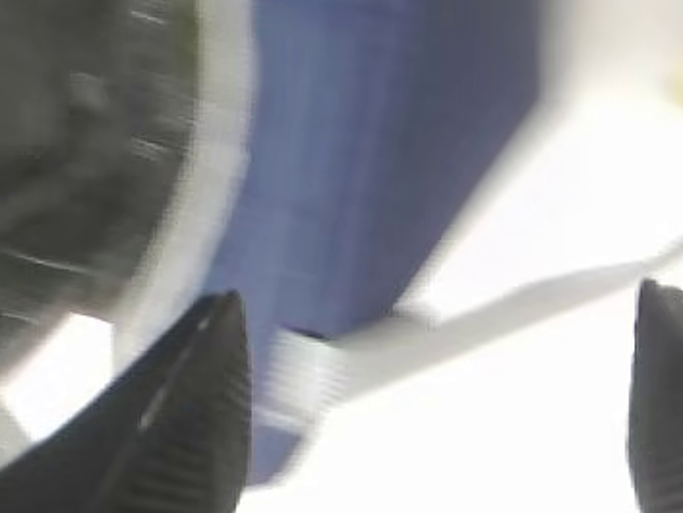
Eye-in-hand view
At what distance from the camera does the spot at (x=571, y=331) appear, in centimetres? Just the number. 31.6
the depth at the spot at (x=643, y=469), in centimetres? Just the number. 11.3
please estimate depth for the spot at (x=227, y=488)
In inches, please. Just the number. 4.5
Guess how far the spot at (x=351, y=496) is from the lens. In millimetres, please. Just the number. 398
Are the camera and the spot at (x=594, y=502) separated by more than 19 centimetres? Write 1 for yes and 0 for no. 1
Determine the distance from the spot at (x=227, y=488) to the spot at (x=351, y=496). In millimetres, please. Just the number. 293
